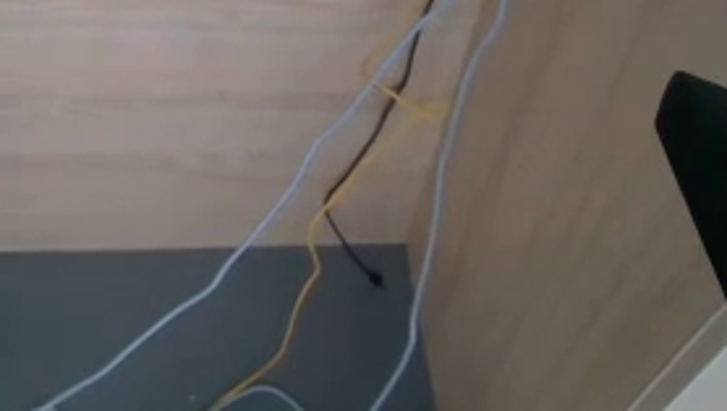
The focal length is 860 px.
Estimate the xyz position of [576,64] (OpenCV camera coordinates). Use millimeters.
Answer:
(182, -121, 767)

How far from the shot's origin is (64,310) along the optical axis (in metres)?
1.20

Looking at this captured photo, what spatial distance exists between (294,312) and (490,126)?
420 millimetres

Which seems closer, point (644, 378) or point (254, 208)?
point (644, 378)

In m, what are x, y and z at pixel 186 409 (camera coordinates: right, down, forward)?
(-0.227, 0.263, 1.147)

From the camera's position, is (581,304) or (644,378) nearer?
(644,378)

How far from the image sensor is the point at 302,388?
118.4cm

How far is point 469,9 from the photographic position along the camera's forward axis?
959mm

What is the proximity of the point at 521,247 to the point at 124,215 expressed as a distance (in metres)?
0.57

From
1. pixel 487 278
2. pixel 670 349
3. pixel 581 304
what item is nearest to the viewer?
pixel 670 349

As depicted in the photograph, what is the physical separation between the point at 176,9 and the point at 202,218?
0.38 metres

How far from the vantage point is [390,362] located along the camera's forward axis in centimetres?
122.3

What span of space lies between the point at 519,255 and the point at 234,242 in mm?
502

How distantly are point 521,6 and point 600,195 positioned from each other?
226mm

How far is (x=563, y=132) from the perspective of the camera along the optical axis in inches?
31.35

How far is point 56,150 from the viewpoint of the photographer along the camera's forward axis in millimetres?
1076

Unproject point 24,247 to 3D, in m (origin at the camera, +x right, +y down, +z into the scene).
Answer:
(-0.480, 0.061, 1.225)

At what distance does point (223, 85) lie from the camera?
1.02 m

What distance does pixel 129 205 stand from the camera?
1177 millimetres

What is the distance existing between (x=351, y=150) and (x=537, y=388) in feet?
1.32

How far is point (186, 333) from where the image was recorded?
1202 millimetres

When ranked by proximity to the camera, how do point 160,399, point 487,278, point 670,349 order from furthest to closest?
point 160,399 → point 487,278 → point 670,349
